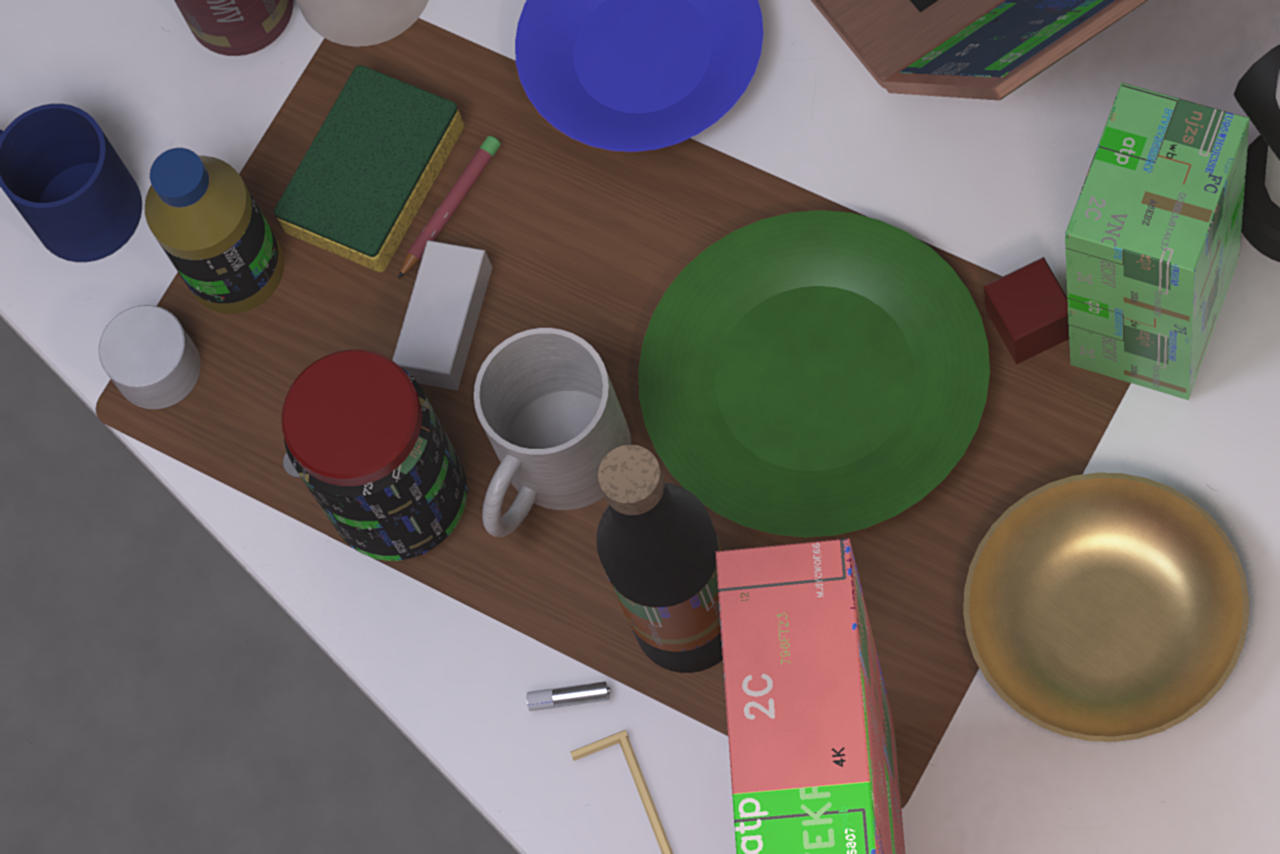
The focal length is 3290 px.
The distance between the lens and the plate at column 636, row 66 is 192 centimetres.
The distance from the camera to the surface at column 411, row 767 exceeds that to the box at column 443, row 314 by 87 centimetres.
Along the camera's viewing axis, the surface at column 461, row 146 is 192 centimetres out.
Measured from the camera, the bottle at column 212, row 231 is 181 centimetres away.
